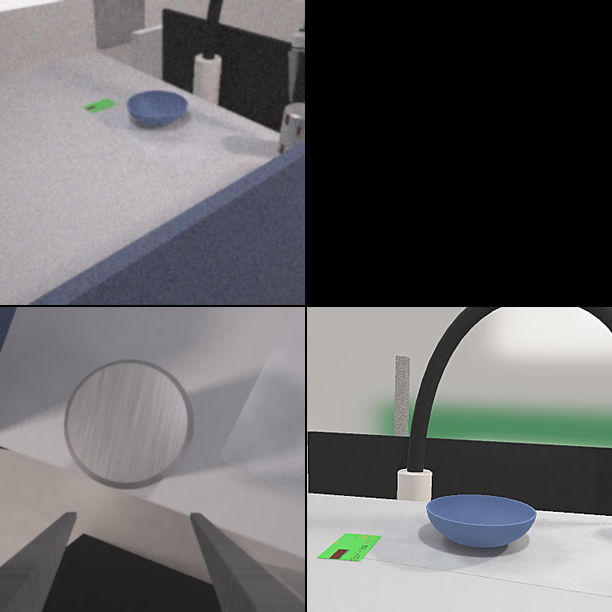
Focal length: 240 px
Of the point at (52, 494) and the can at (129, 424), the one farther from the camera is the point at (52, 494).
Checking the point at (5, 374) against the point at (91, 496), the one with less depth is the point at (5, 374).
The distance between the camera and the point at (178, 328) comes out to 9.6 inches.
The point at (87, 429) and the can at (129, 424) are 0.9 inches apart.
